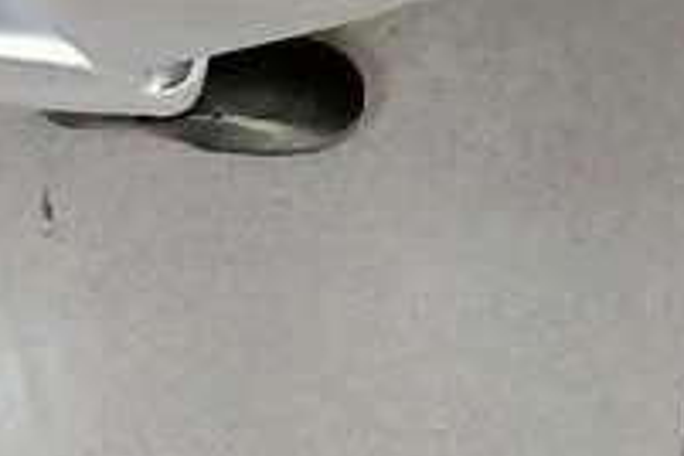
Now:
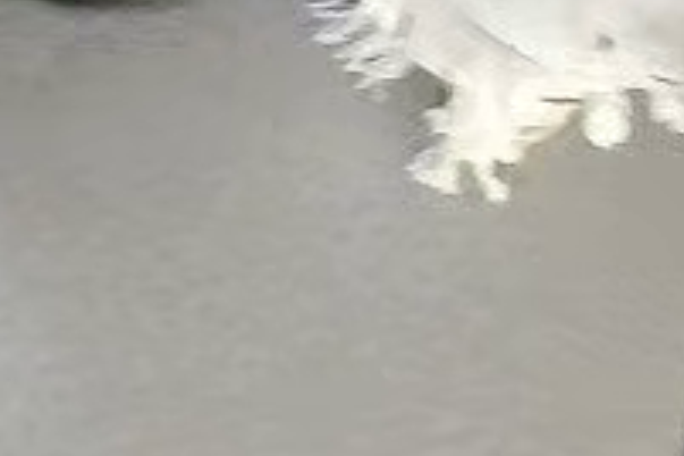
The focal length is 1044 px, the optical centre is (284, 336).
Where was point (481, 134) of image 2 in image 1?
out of view
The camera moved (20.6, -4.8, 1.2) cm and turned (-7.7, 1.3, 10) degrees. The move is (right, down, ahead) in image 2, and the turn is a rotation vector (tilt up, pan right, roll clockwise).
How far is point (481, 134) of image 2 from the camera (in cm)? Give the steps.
Same point in image 1: out of view, so can't triangulate
Depth ≈ 55.1 cm
